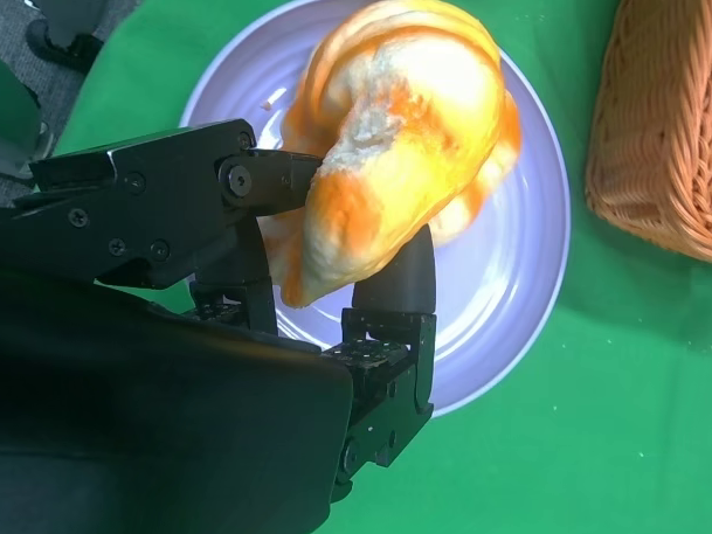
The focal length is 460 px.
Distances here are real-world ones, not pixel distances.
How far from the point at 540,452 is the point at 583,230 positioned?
0.137m

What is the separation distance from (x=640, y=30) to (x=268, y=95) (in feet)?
0.711

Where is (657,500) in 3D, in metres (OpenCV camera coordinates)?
(0.197, 0.153, 0.294)

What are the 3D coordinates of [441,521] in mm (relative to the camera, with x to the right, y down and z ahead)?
(46, 136, 241)

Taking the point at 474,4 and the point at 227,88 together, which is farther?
the point at 474,4

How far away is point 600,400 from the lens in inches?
11.05

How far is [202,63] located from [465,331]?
18.4cm

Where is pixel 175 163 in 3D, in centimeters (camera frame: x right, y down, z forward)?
(-3.9, -2.3, 9.9)

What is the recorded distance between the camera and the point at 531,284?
24.3 cm

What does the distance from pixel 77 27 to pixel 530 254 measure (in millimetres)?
737

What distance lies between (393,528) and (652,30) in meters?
0.298

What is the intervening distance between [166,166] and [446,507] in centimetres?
22.7

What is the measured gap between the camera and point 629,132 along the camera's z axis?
23.9 cm

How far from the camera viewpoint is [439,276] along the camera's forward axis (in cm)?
23.8

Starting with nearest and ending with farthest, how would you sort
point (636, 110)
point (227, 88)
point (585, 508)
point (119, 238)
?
point (119, 238) < point (227, 88) < point (636, 110) < point (585, 508)

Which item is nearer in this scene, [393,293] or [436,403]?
[393,293]

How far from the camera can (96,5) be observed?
0.601 m

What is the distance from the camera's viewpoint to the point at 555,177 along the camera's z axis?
241mm

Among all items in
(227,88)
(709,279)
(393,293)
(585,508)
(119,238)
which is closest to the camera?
(119,238)

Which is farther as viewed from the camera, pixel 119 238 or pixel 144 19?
pixel 144 19

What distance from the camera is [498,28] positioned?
265 mm

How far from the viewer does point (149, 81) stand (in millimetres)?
199

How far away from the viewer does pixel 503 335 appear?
236 millimetres
